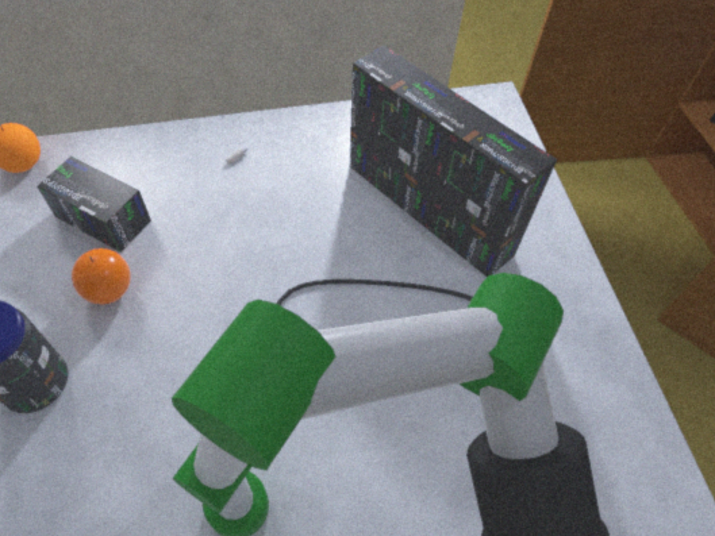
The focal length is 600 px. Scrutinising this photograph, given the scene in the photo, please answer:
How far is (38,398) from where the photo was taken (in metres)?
0.686

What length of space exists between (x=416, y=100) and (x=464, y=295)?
261 millimetres

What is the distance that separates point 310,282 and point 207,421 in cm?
57.5

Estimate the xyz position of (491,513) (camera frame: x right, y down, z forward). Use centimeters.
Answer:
(8.2, 15.1, 36.5)

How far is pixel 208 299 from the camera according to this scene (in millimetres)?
812

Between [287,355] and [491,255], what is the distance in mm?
596

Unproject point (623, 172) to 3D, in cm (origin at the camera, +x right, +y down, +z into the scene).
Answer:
(78.2, -28.0, 185.3)

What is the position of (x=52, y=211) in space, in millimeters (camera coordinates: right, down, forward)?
(-458, -85, 873)

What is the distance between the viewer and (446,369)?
31.6 centimetres

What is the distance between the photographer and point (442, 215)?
84.5 cm

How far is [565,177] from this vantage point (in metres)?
1.834

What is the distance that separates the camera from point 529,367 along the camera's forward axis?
33.9 centimetres

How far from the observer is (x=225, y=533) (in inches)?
24.01

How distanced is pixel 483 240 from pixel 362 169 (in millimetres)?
233

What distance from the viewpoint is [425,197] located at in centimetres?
85.4

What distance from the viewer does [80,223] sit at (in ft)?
2.783
